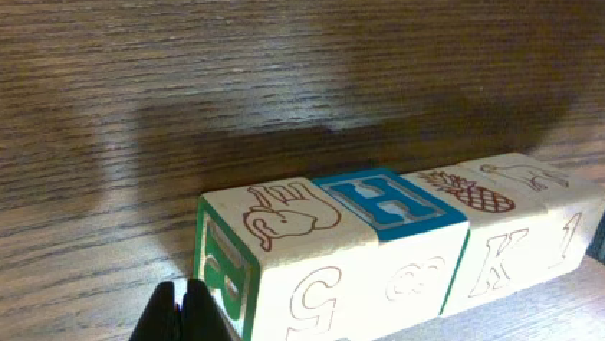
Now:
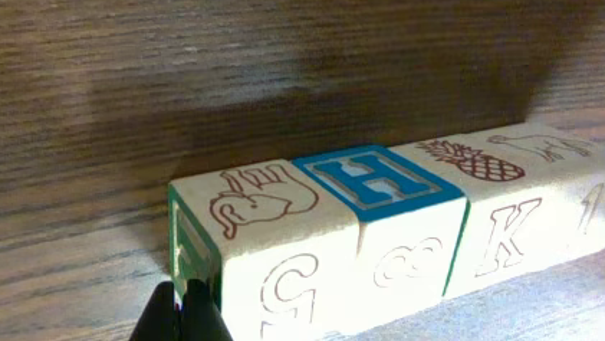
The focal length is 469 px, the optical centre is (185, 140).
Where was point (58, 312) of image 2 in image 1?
[101, 312]
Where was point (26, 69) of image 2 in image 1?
[91, 87]
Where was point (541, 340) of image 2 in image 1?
[524, 339]
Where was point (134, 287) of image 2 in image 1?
hidden
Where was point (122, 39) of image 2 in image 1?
[178, 60]
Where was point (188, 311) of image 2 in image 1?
on the gripper
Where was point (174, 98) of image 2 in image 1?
[219, 114]
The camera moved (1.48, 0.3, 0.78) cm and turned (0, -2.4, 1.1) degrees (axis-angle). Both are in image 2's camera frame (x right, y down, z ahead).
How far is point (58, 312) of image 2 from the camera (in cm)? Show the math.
Match in image 1: (101, 312)
Lens distortion: small
With the camera's turn undone = (101, 312) rotated by (0, 2.4, -1.1) degrees = (124, 312)
Parallax in x = 124 - 58 = 66 px
Pixels from centre = 124 - 185 = -61 px
Depth = (focal length * move right - pixels from centre * move ahead) / parallax = (469 * 1.48 - (-61) * 0.78) / 66 = (694.12 - (-47.58)) / 66 = 741.7 / 66 = 11.2 cm
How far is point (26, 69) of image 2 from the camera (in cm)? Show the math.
Match in image 1: (91, 87)
Lens distortion: small
With the camera's turn undone = (91, 87) rotated by (0, 2.4, -1.1) degrees = (110, 89)
Parallax in x = 110 - 26 = 84 px
Pixels from centre = 110 - 185 = -75 px
Depth = (focal length * move right - pixels from centre * move ahead) / parallax = (469 * 1.48 - (-75) * 0.78) / 84 = (694.12 - (-58.5)) / 84 = 752.62 / 84 = 9.0 cm
